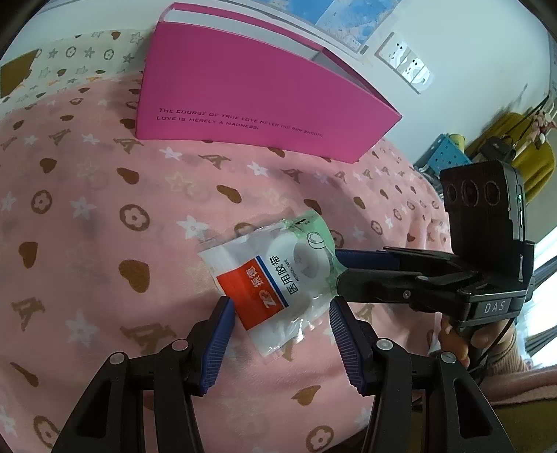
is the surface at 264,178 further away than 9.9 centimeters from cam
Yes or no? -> yes
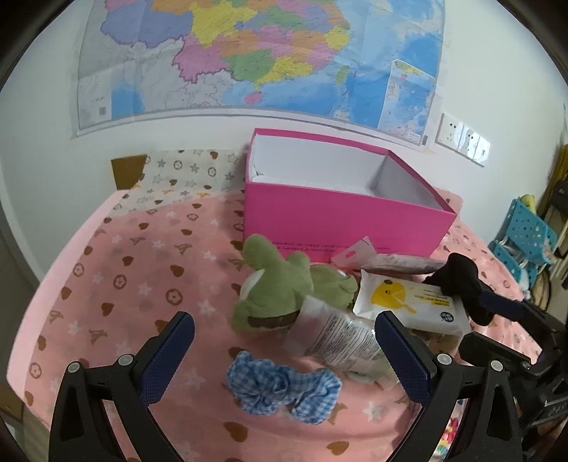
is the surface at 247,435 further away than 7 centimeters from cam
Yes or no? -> yes
